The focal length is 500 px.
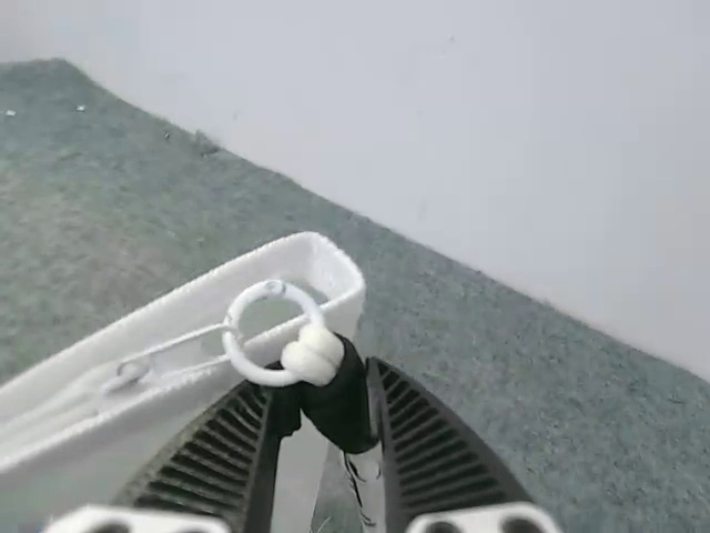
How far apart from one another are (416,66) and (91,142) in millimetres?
395

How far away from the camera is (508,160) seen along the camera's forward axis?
46.2cm

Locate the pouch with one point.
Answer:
[168, 334]

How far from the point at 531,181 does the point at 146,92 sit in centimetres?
47.3

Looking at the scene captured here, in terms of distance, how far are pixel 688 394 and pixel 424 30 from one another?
0.40 metres

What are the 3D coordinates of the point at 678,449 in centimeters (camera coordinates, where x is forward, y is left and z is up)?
(41.3, -25.9, -15.0)

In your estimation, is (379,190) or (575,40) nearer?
(575,40)

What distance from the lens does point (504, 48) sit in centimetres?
41.0

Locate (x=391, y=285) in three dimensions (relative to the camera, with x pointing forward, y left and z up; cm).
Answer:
(49.9, -2.7, -1.9)

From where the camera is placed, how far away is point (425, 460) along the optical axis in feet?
0.31

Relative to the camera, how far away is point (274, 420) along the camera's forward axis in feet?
0.37

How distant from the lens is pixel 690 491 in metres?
0.39

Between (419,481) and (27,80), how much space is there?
2.572 ft

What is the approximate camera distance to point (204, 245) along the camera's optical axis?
49.8 cm

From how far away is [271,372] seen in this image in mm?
119

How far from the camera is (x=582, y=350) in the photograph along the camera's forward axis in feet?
1.54
